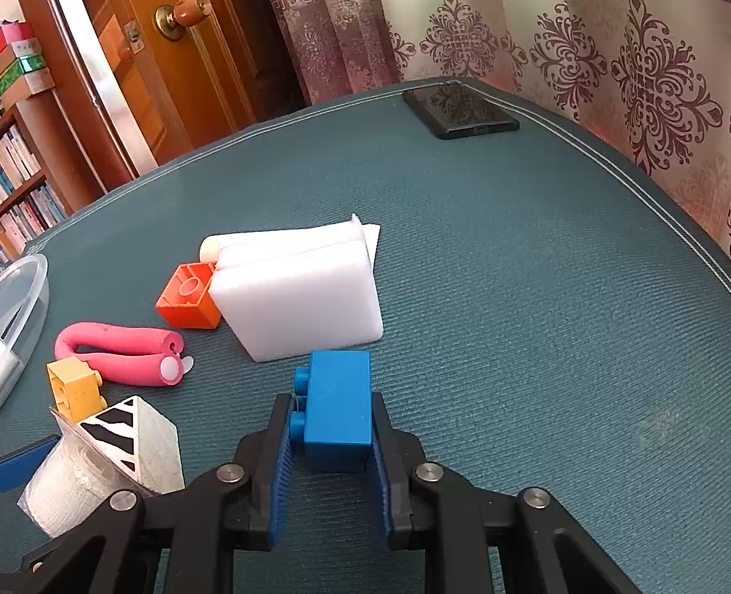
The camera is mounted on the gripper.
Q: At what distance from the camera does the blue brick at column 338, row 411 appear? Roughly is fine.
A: It's about 0.10 m away.
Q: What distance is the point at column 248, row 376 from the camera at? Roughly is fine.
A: Roughly 0.15 m from the viewpoint.
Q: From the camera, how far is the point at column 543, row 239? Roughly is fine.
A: I'd estimate 0.17 m.
